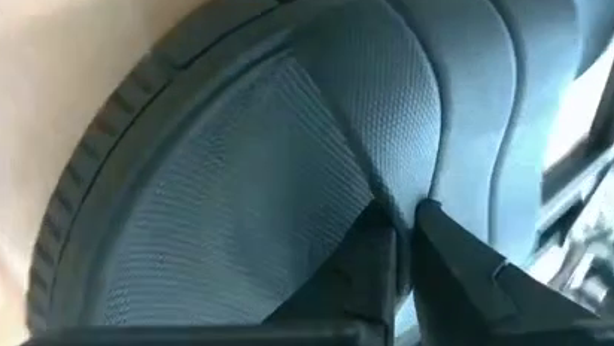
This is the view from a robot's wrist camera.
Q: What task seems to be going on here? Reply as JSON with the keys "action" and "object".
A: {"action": "gripping or picking up", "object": "dark blue-grey slide sandal"}
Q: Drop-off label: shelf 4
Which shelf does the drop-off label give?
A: Shelf 4
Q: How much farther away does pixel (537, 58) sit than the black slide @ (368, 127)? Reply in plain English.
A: Pixel (537, 58) is 2.7 cm farther back.
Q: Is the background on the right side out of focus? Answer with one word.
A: Yes
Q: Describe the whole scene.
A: A close-up shows a dark blue-grey item that looks like a slide sandal, with a textured surface and a ridged, wavy band across it. Black gripper fingers are at the lower part of the view, up against the item. A plain beige surface is at the left, and blurry dark and white shapes are at the right.
